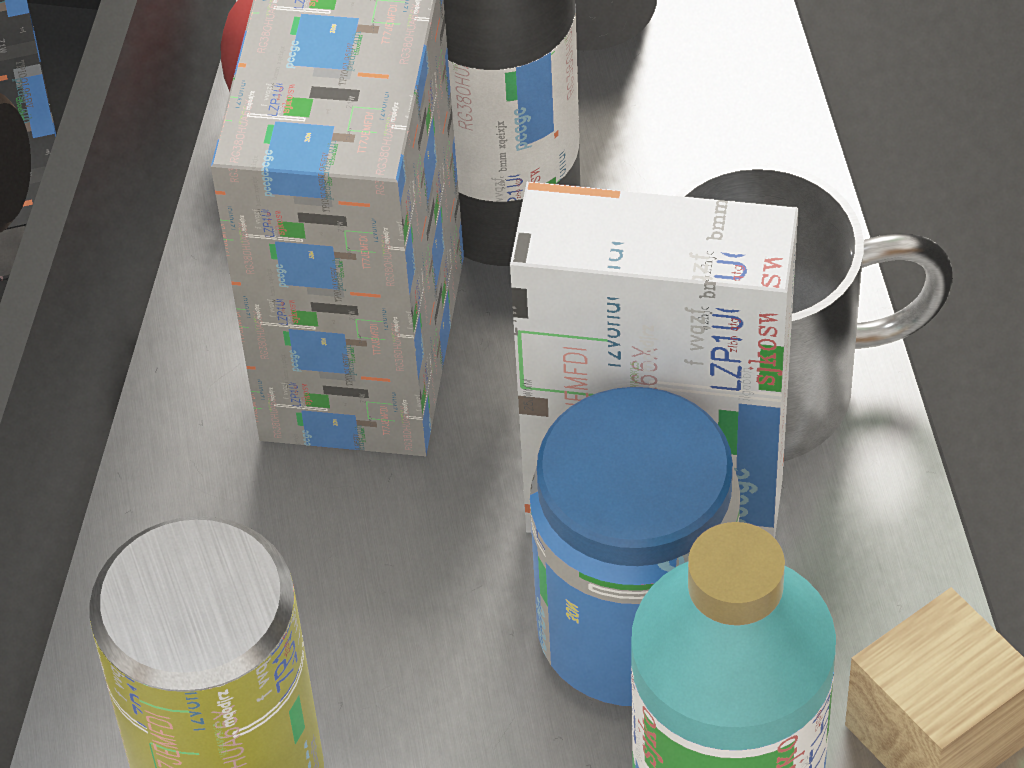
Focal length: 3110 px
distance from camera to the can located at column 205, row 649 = 38.8 in.
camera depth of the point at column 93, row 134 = 44.0 in.
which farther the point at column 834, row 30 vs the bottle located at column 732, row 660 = The point at column 834, row 30.
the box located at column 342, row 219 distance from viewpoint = 42.0 in.
